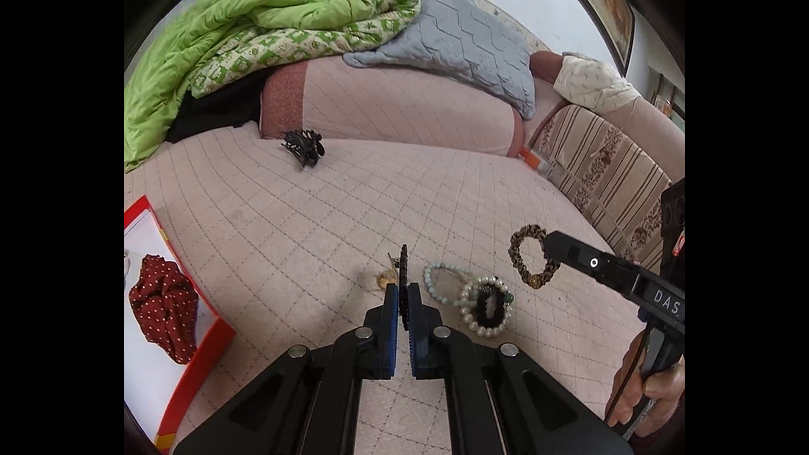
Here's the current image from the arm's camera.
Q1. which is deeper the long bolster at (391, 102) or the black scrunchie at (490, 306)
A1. long bolster

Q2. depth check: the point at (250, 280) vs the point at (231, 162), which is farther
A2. point at (231, 162)

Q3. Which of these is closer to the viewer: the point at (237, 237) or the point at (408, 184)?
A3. point at (237, 237)

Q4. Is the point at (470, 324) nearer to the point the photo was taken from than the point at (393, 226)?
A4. Yes

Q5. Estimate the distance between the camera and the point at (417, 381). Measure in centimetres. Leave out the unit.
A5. 13.9

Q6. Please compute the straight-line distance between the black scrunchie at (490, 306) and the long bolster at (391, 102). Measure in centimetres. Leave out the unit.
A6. 44.1

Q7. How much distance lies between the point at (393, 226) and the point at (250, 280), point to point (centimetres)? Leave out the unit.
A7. 16.7

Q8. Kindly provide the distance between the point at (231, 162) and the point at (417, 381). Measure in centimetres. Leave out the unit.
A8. 39.0

